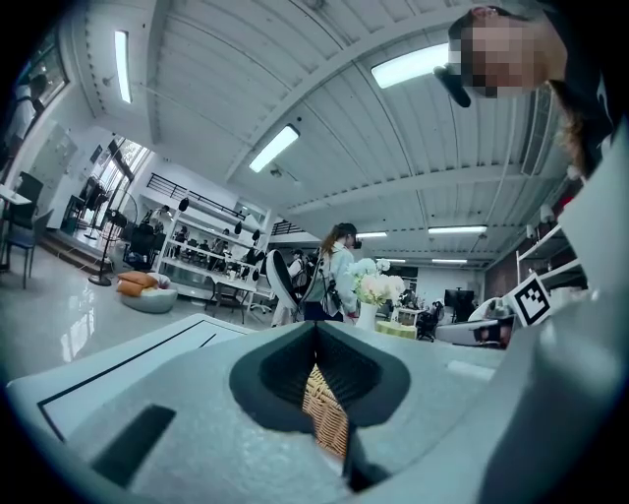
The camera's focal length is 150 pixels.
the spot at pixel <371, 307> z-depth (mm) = 428
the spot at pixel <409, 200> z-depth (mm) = 2603
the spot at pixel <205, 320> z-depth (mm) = 427
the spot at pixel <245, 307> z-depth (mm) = 3134
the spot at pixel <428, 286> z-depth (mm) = 4562
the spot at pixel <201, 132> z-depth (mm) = 1822
